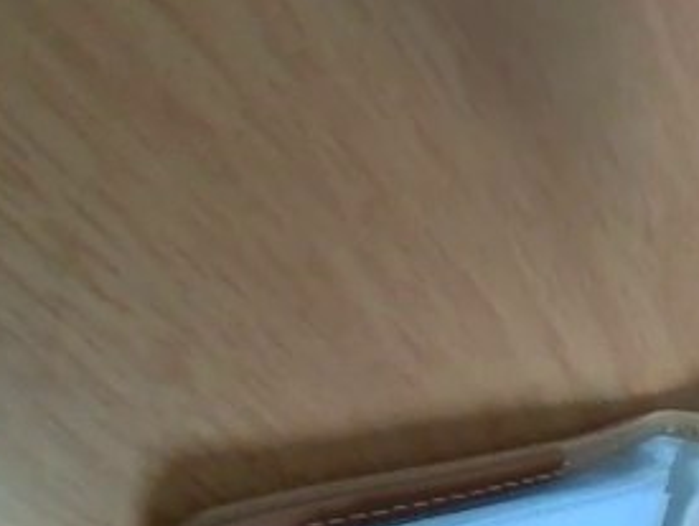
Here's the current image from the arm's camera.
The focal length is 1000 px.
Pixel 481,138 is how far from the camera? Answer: Approx. 116 millimetres.
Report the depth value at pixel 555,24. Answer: Approx. 116 millimetres.
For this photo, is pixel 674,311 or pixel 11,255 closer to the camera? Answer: Pixel 11,255.
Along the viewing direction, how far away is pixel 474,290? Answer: Approx. 123 millimetres.
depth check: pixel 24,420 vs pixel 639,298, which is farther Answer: Pixel 639,298.
